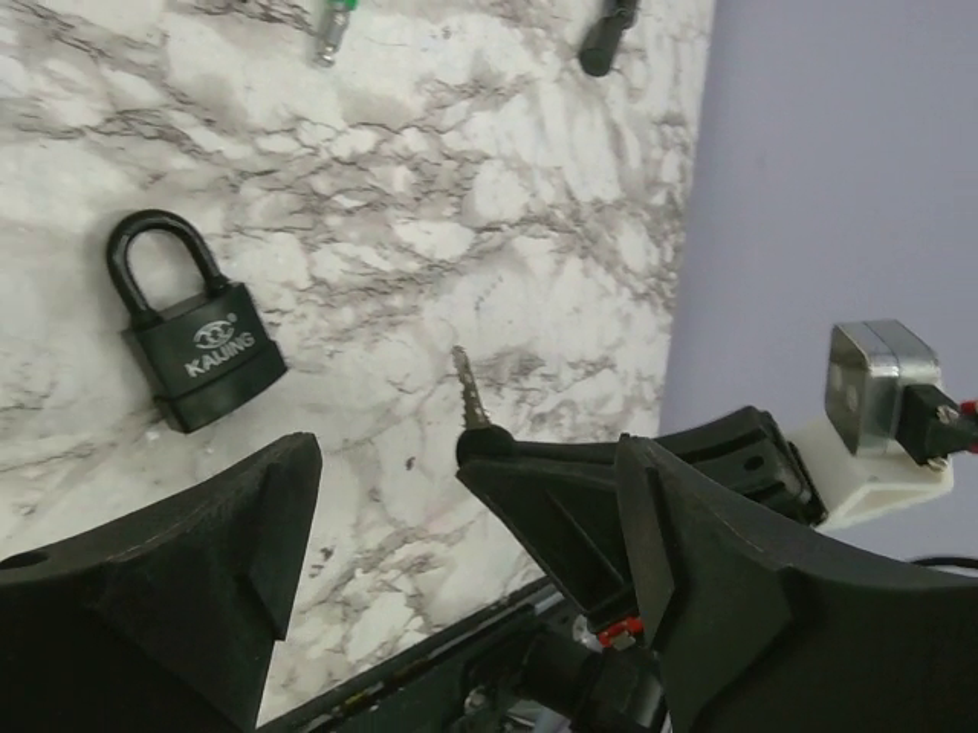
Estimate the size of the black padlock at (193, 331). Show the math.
Real size ~ 8.7 cm
Endpoints: (131, 216), (235, 408)
Size in pixels = sqrt((235 - 131)**2 + (408 - 216)**2) = 218 px
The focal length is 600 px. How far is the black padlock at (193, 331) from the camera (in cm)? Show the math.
Depth = focal length * real size / size in pixels = 600 * 8.7 / 218 = 23.9 cm
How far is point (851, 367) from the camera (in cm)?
21.2
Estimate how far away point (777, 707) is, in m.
0.070
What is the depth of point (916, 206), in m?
0.622
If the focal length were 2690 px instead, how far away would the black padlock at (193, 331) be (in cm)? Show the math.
Depth = focal length * real size / size in pixels = 2690 * 8.7 / 218 = 107.4 cm
